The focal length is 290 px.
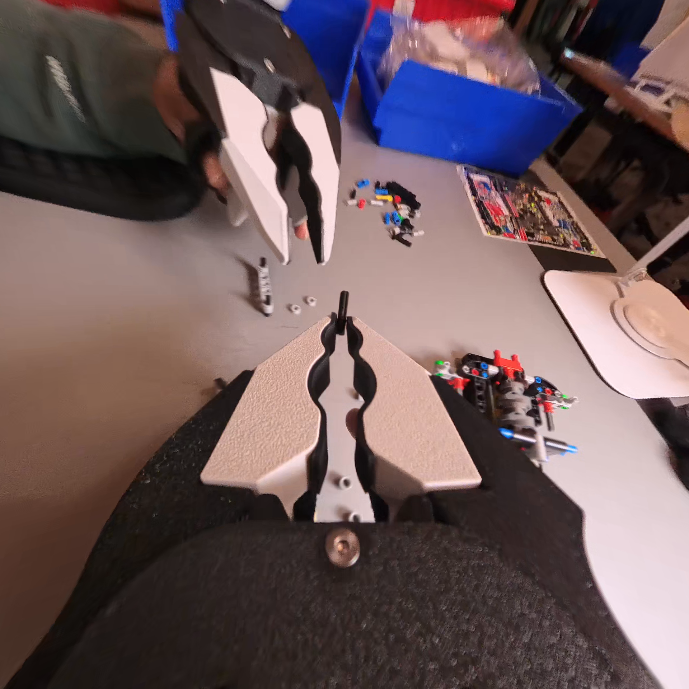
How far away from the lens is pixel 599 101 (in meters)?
1.55

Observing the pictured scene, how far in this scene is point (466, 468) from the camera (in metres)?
0.07

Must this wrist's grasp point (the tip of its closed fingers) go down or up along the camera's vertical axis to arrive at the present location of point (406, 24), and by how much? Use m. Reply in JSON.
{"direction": "up", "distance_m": 0.495}

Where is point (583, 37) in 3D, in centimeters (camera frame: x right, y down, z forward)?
(234.7, -301.5, 283.6)

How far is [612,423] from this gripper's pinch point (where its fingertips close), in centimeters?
28.0

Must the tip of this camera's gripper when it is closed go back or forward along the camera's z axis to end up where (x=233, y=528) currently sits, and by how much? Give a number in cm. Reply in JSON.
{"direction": "back", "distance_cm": 10.1}

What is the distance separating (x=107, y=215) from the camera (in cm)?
25.3

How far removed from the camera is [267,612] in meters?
0.04

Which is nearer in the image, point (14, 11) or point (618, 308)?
point (14, 11)

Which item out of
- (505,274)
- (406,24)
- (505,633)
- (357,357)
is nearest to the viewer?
(505,633)

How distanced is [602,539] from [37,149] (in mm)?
545

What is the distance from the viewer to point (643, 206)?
1.45 meters

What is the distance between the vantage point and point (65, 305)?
0.20 meters

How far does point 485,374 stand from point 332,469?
0.14 metres

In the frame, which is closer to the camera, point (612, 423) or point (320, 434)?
point (320, 434)

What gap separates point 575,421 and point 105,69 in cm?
46.1

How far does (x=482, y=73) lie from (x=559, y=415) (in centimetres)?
46.5

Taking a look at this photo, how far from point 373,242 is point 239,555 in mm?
311

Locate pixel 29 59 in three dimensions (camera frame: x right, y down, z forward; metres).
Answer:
(-0.228, -0.207, 0.209)

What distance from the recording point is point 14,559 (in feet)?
0.45

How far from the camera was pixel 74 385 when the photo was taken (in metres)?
0.18

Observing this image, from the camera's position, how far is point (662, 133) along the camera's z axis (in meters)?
1.20

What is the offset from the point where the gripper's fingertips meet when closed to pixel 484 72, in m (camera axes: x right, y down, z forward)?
(0.196, -0.368, 0.254)

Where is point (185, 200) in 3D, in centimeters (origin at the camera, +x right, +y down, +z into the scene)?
(-14.7, -13.4, 26.8)

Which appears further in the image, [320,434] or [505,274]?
[505,274]

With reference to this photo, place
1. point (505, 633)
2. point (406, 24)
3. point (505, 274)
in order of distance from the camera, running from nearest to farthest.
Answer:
point (505, 633) → point (505, 274) → point (406, 24)

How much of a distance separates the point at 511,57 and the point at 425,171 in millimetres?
234
